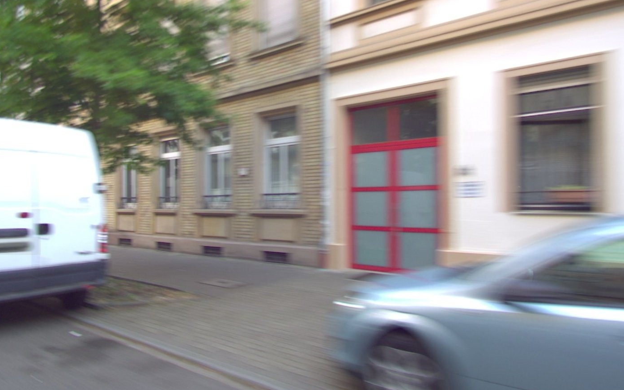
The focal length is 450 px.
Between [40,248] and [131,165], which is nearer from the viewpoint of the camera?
[40,248]

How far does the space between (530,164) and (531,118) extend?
85cm

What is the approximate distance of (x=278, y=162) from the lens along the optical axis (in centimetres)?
1074

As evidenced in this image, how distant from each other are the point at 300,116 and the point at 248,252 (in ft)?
10.8

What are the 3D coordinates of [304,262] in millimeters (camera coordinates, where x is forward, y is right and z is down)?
(9408, -163, 1376)

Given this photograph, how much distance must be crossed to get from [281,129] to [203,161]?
241cm

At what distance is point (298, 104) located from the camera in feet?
31.8

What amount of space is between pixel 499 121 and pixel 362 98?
250cm

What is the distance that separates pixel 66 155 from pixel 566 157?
7438mm

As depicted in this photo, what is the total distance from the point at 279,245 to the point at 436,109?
5.10 m

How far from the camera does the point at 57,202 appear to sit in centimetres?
513

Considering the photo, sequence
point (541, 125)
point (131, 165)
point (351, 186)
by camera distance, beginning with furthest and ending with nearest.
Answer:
1. point (131, 165)
2. point (351, 186)
3. point (541, 125)

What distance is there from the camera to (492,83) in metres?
7.48

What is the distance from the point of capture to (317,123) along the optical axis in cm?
939

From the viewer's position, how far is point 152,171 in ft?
34.4

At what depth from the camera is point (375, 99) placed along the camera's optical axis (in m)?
8.61

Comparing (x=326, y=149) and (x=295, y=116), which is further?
(x=295, y=116)

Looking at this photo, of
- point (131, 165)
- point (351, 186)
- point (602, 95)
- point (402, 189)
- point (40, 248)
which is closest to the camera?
point (40, 248)

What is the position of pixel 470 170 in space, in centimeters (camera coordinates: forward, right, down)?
(765, 256, -40)

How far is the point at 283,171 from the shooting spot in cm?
1065

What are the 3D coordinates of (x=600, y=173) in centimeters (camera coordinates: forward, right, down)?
(731, 435, -32)

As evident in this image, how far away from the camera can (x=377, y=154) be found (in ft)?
28.8

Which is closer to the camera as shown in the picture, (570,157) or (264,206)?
(570,157)
